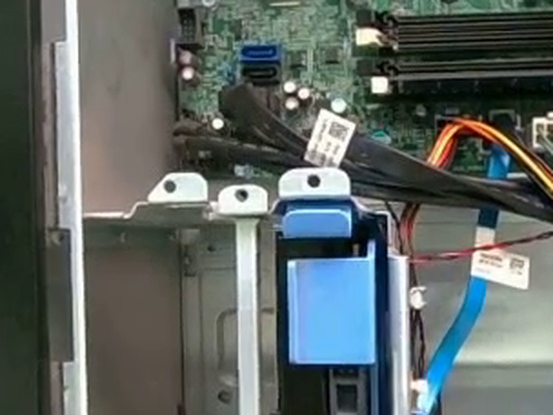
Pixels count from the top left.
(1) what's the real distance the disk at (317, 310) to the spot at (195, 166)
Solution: 16 cm
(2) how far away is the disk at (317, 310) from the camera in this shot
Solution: 18 cm
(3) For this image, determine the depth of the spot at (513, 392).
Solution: 32 cm
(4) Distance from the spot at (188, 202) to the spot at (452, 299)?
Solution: 18 cm
